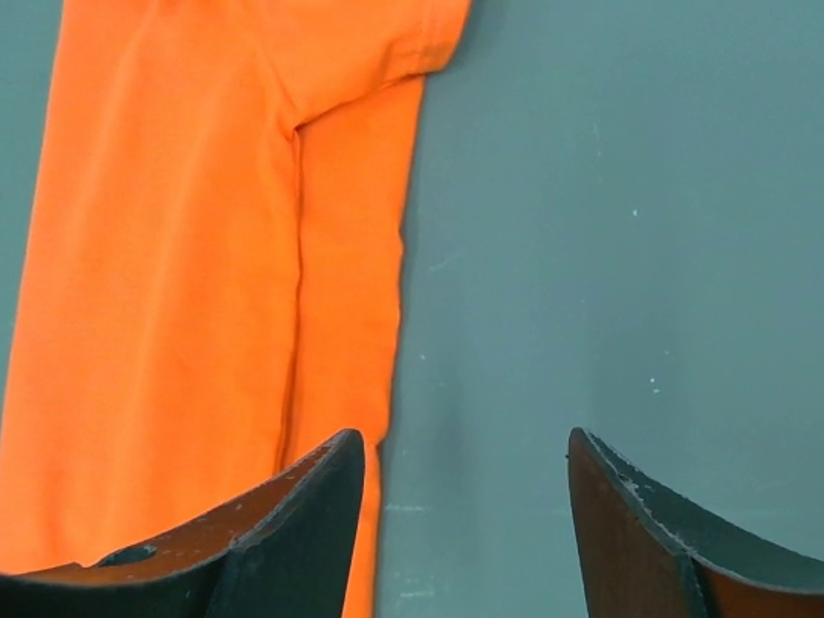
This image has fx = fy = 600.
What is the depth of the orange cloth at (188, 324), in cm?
29.4
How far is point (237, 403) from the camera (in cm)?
27.3
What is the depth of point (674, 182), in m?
0.300
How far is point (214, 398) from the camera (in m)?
0.275
